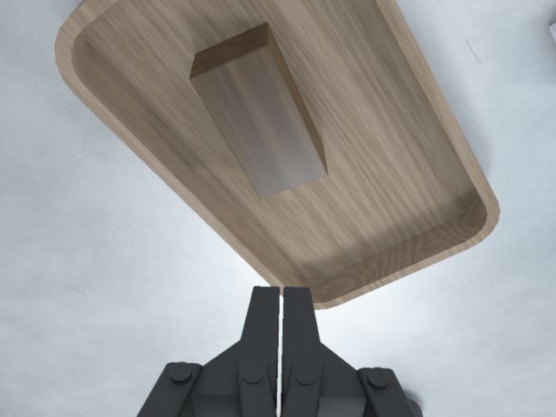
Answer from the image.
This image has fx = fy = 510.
Input: Checking: how far is the tray at (354, 107) from my camera right now?
Output: 23.5 centimetres
Input: does the camera sit more than 50 centimetres from the block at (260, 110)
Output: Nope
Input: Please tell me the depth of pixel (383, 105) as seen from the camera.
Output: 23.5 centimetres
Input: Need to know if pixel (433, 100) is further from the camera than pixel (415, 196).
Output: Nope
Input: Compute the depth of pixel (88, 414) in camera coordinates.
Output: 40.5 centimetres
Input: Which object lies further away from the lens, pixel (228, 324) or pixel (239, 184)?
Output: Pixel (228, 324)
Input: Less than 50 centimetres from the camera: is that where pixel (225, 170) is?
Output: Yep
Input: How far apart are the tray at (354, 107) and pixel (415, 196) in real space, point to point?
Output: 6.5 centimetres
